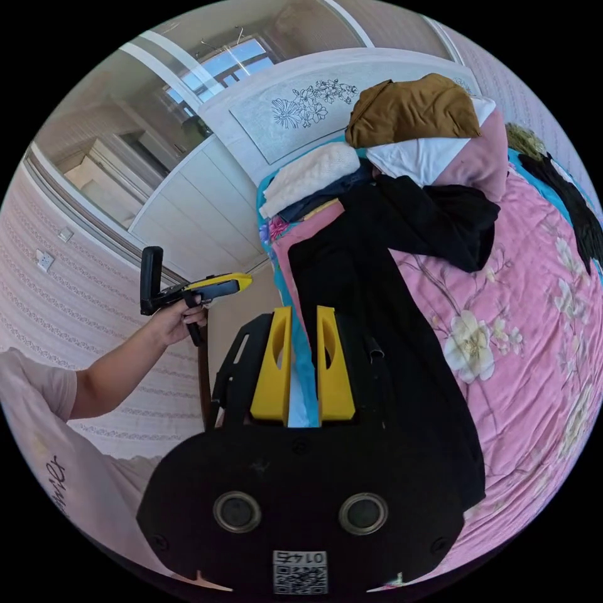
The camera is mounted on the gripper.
So how far away from us is the surface at (434, 191) in this picture? A rough figure will do.
The surface at (434, 191) sits about 10 inches away.

Can you see whether the surface at (284, 179) or the surface at (439, 214) is farther from the camera?
The surface at (284, 179), it's more distant.

What's the distance to the surface at (376, 208) from the camera position? A rough figure will do.
11 inches, roughly.

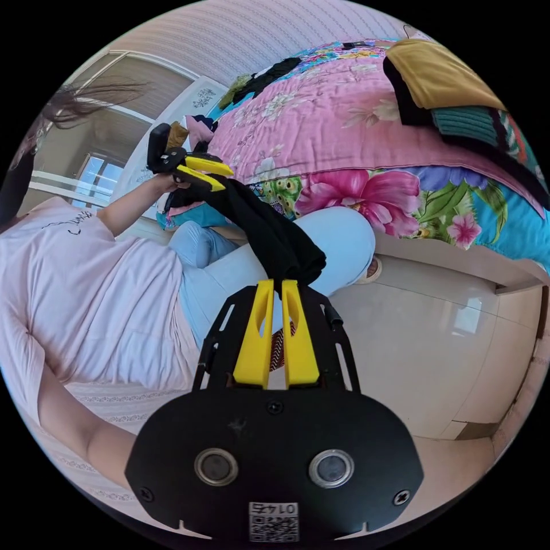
So how far away from us is the surface at (306, 148) in this picture? A rough figure will do.
The surface at (306, 148) sits about 10 inches away.

Can you see whether the surface at (217, 274) or the surface at (266, 178) is farther from the camera?
The surface at (266, 178), it's more distant.

What's the distance to the surface at (318, 254) from the camera position? A rough figure will do.
6 inches, roughly.

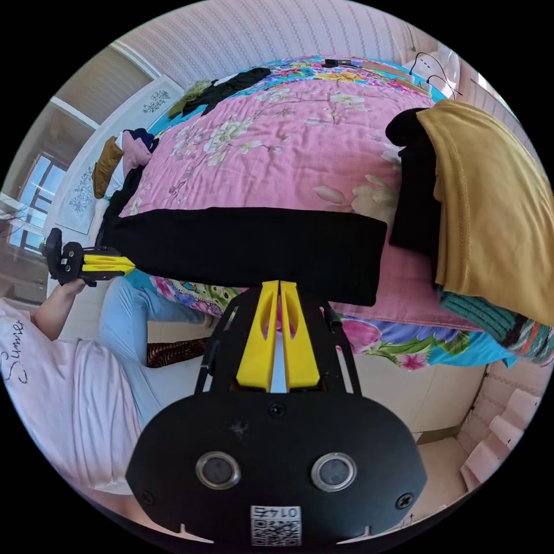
So how far away from us is the surface at (232, 275) in this picture? A rough figure will do.
The surface at (232, 275) sits about 10 inches away.

Can you see whether the surface at (410, 199) or the surface at (380, 334) is farther from the camera?
The surface at (380, 334), it's more distant.

What's the distance to the surface at (375, 317) from the camera position? A rough figure will do.
7 inches, roughly.

